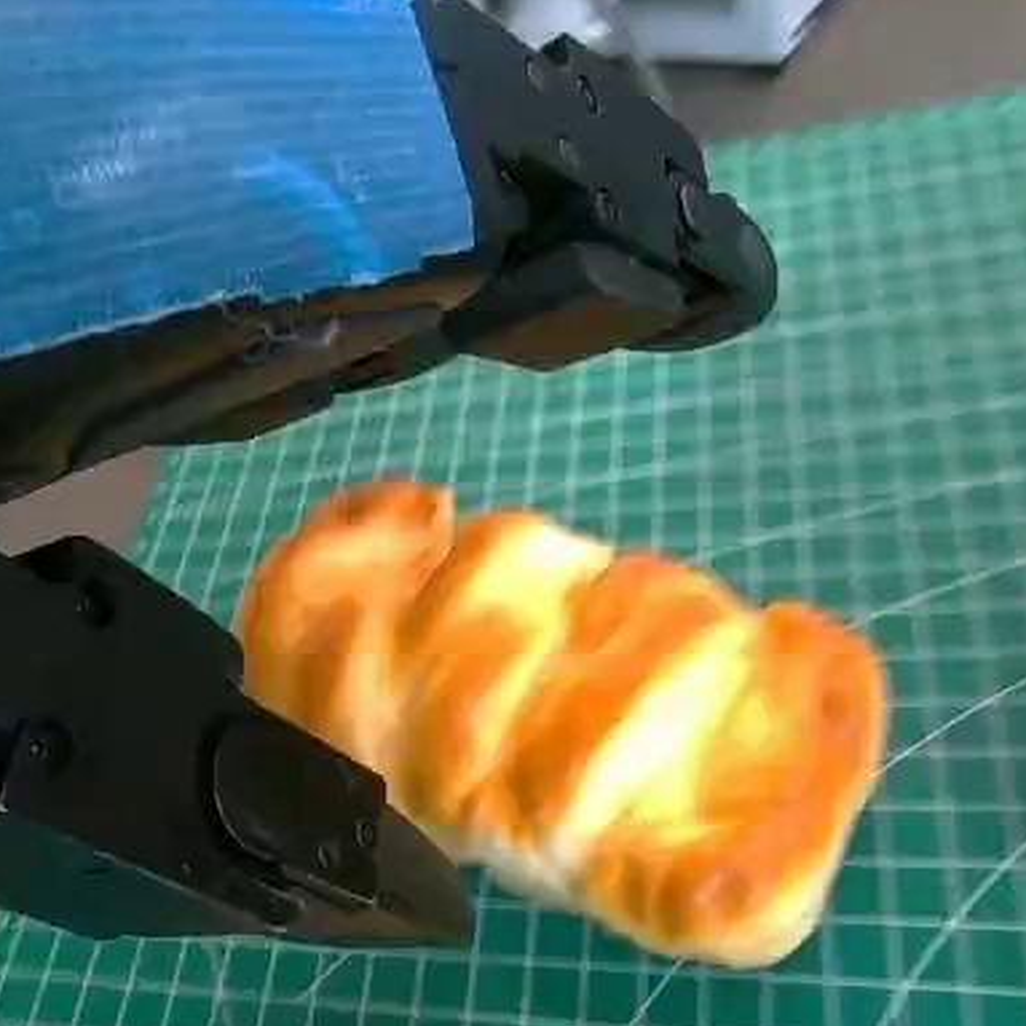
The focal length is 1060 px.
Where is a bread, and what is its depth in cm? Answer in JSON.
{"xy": [644, 743], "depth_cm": 15.7}
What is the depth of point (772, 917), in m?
0.152
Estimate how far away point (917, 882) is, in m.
0.170
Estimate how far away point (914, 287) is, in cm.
24.2
